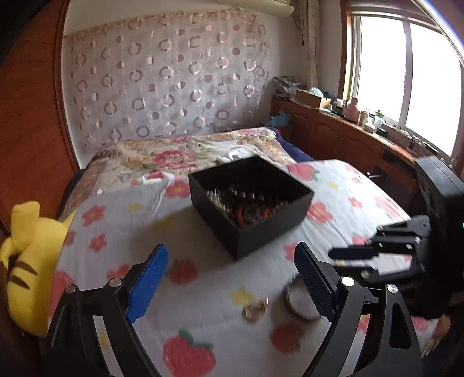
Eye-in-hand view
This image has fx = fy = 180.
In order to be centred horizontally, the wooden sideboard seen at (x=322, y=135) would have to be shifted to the left.
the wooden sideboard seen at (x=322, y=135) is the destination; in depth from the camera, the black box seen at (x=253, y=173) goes farther
